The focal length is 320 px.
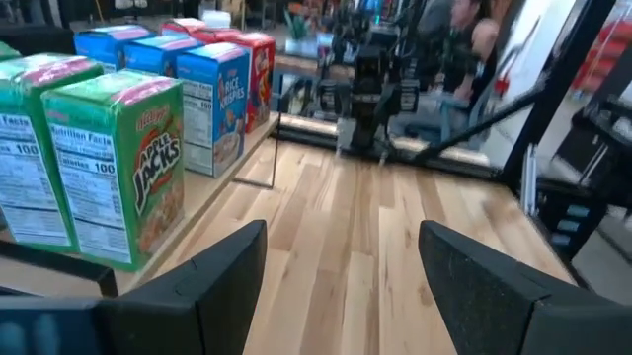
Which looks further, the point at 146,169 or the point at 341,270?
the point at 341,270

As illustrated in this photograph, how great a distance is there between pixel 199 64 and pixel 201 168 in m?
0.107

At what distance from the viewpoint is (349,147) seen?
30.96 inches

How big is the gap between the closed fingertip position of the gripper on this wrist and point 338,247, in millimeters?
398

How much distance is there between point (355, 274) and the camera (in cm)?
45.4

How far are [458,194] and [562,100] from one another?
28.5cm

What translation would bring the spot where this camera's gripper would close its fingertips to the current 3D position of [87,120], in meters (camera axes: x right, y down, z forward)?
(-0.132, -0.050, 0.058)

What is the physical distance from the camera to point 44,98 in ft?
0.549

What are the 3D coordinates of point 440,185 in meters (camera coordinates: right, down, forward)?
(0.281, 0.013, 0.729)

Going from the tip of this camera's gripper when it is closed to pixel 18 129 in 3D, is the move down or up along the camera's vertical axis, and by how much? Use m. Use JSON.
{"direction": "up", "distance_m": 0.047}

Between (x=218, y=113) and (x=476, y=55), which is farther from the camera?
(x=476, y=55)

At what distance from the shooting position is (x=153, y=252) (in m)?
0.238

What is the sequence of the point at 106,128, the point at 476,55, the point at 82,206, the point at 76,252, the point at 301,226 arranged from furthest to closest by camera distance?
1. the point at 476,55
2. the point at 301,226
3. the point at 76,252
4. the point at 82,206
5. the point at 106,128

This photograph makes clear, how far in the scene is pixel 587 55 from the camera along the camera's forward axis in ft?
2.011

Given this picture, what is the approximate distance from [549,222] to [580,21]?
18.07 inches

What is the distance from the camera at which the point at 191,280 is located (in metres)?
0.064

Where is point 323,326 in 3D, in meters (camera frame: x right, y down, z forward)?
(0.006, 0.173, 0.375)

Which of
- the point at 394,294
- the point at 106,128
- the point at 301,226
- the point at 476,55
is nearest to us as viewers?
the point at 106,128

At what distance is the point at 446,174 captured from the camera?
0.786 meters

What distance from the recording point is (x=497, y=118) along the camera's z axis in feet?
2.293

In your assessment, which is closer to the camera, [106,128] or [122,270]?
[106,128]

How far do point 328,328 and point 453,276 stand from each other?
326 millimetres

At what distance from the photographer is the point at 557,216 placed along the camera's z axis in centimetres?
78.0

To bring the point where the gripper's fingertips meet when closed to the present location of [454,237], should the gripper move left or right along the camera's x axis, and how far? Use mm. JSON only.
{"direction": "right", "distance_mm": 29}

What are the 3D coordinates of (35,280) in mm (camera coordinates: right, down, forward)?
(-183, 65, 204)

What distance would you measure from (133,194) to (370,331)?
0.307 metres

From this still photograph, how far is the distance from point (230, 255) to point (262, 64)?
1.324 feet
